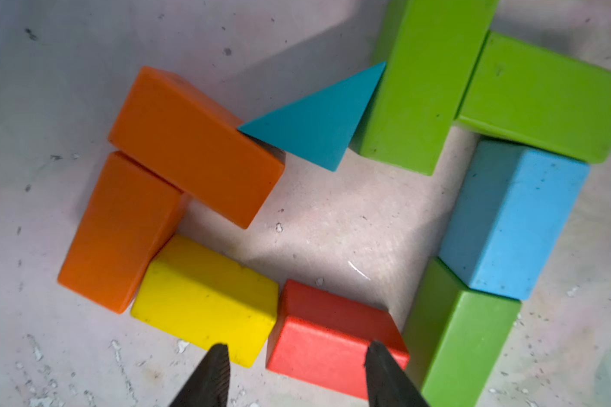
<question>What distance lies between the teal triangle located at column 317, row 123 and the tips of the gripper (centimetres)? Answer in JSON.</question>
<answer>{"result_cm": 6.9}</answer>
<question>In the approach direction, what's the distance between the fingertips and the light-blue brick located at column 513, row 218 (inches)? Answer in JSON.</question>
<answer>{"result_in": 1.3}</answer>
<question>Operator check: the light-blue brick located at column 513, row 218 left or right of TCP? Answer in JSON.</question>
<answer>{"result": "right"}</answer>
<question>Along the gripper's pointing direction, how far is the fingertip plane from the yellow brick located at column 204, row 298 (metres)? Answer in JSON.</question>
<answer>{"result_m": 0.025}</answer>
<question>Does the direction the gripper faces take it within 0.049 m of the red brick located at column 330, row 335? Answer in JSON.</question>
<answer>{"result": true}</answer>
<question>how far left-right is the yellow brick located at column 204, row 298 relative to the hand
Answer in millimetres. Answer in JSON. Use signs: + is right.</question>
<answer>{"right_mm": -39}</answer>
